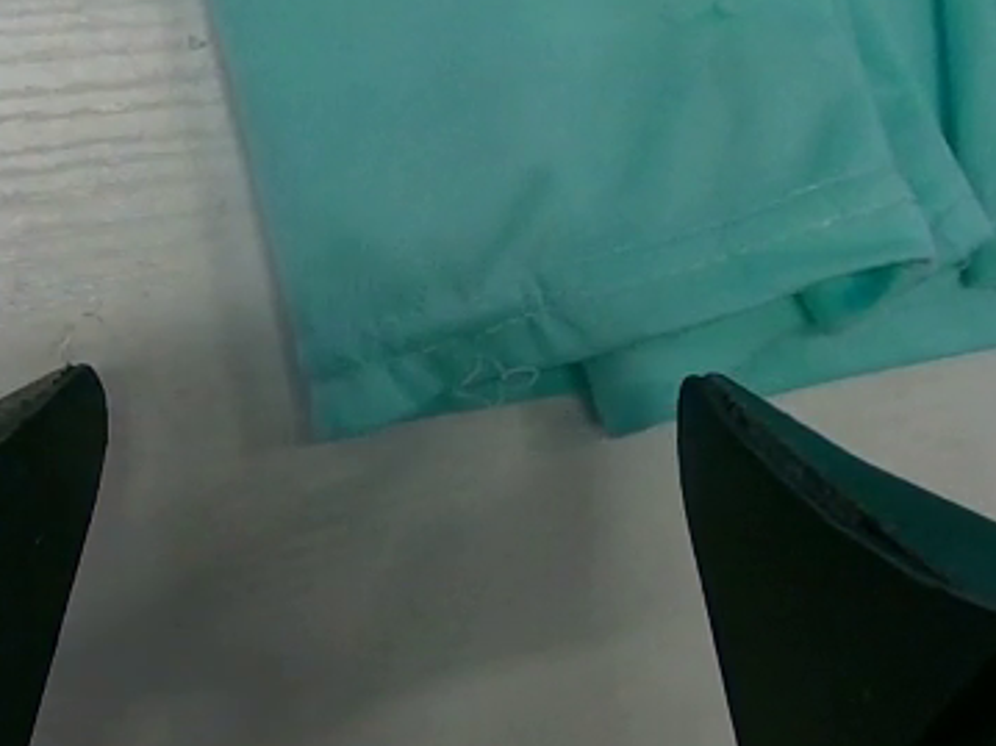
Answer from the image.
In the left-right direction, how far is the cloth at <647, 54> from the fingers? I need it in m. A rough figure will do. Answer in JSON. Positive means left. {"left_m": -0.04}
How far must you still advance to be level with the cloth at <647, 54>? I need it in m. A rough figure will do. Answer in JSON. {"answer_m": 0.06}
